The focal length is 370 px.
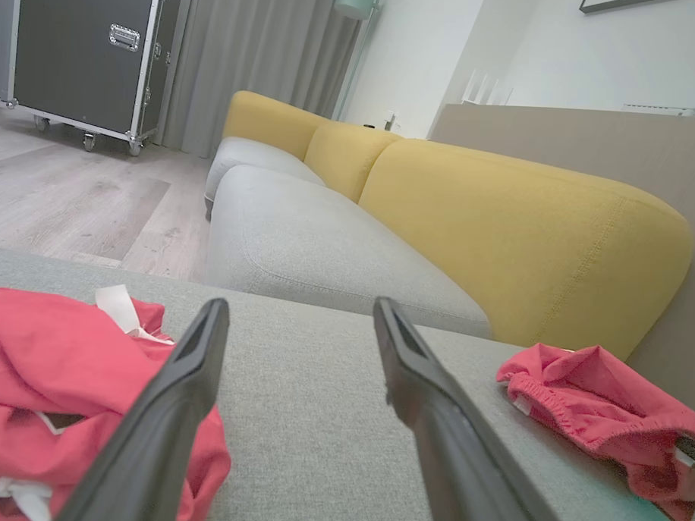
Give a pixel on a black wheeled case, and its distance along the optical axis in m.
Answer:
(79, 60), 1.905 m

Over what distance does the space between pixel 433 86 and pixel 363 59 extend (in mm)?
1354

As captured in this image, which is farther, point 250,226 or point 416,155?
point 416,155

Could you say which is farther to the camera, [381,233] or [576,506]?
[381,233]

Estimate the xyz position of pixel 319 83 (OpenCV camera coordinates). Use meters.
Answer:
(-0.261, -1.594, 3.414)

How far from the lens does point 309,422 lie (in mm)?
251

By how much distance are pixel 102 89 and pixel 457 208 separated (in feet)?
6.910

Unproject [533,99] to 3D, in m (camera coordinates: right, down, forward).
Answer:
(0.811, -0.708, 1.767)

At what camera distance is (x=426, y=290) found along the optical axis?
2.515ft

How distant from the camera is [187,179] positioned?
2.318m

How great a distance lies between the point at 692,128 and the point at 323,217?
87.3 centimetres

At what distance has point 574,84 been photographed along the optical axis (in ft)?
5.218

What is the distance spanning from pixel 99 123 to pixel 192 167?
0.735 m

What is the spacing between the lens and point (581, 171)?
3.821 feet

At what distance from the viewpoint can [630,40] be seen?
1.420 metres

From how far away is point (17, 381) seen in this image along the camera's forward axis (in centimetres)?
14.1

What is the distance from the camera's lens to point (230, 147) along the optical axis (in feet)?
6.264

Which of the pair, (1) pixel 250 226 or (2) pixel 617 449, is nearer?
(2) pixel 617 449
